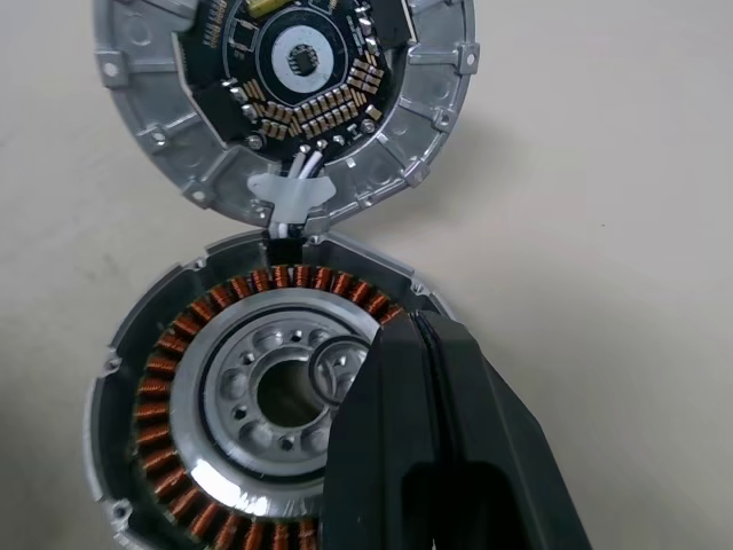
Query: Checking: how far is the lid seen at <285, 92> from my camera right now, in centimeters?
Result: 11.9 cm
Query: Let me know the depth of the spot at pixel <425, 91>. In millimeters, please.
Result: 126 mm
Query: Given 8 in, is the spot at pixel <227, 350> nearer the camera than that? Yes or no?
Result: yes
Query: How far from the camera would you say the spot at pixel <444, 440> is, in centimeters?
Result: 6.2 cm
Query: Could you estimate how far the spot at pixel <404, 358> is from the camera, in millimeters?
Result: 73 mm
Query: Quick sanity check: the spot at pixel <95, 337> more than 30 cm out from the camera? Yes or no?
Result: no
